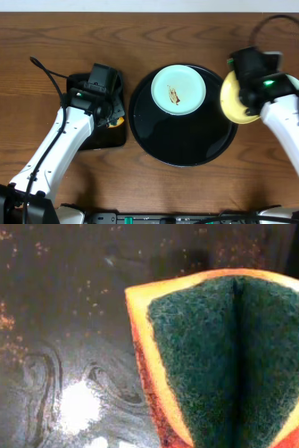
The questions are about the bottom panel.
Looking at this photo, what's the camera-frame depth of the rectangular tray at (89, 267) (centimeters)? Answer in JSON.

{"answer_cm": 19}

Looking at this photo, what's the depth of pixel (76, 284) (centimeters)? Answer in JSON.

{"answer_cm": 19}

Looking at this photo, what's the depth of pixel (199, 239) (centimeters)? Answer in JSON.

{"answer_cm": 19}

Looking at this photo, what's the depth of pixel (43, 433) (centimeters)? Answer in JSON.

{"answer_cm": 21}

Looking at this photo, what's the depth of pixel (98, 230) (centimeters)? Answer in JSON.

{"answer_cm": 19}

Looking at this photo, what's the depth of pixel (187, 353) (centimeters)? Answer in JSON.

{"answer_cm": 8}

